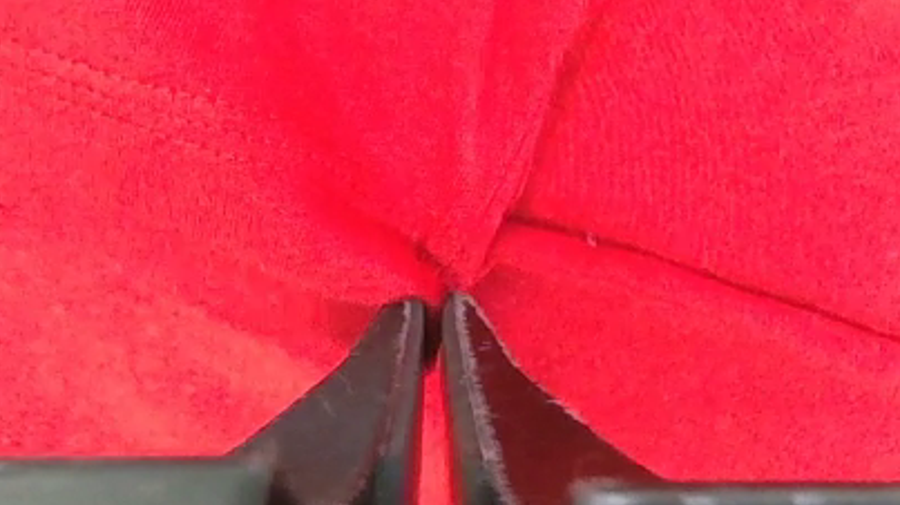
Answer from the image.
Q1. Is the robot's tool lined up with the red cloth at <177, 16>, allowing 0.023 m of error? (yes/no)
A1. no

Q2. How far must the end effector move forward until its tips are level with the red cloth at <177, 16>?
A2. 3.5 cm

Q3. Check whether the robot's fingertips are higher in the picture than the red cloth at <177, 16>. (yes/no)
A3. no

